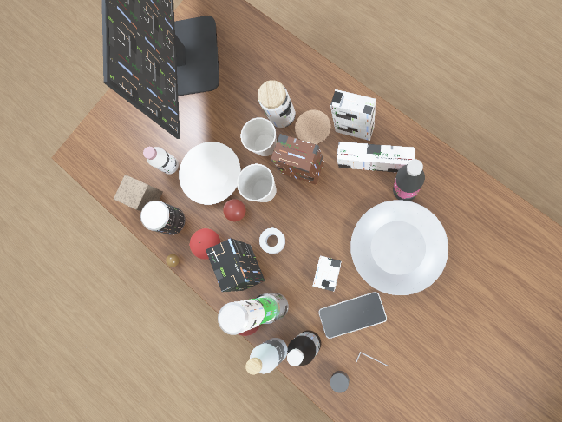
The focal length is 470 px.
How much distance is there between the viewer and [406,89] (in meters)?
1.811

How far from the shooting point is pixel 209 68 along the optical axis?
4.179ft

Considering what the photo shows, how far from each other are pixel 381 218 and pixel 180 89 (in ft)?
2.108

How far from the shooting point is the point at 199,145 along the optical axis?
1233 millimetres

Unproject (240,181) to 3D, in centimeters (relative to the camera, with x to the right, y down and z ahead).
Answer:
(-9.7, -7.0, 112.8)

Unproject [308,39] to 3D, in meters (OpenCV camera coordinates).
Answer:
(0.113, -0.703, 1.916)

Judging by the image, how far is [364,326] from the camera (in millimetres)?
1100

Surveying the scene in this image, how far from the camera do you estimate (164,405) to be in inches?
70.57

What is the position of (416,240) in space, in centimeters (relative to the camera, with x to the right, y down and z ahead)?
(32.5, 7.2, 111.3)

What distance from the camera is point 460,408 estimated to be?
1.044 metres

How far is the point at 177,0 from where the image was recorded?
2.054 metres

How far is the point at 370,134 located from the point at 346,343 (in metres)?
0.508

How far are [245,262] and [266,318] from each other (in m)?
0.159

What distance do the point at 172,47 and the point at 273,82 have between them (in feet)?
0.952

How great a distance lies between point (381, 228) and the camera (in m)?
1.132

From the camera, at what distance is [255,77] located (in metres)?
1.256

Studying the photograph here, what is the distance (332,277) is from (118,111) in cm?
75.3
